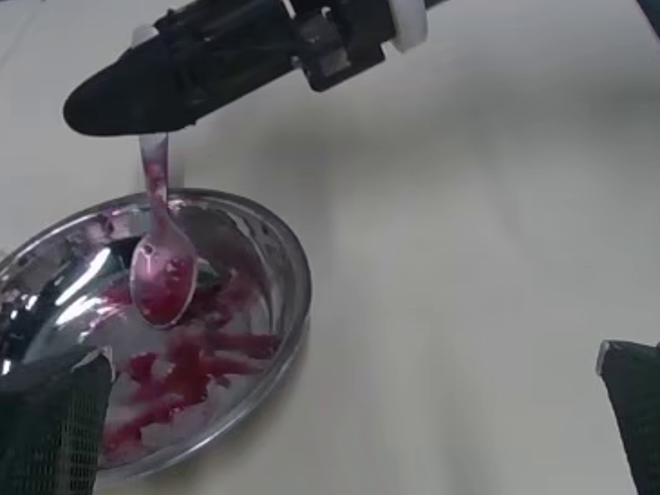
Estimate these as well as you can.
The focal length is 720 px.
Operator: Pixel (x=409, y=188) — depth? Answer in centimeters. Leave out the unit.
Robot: 31.1
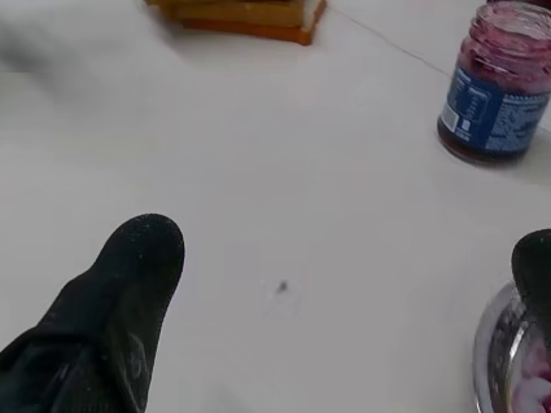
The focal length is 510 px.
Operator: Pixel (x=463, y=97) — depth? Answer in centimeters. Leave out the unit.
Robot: 28.7
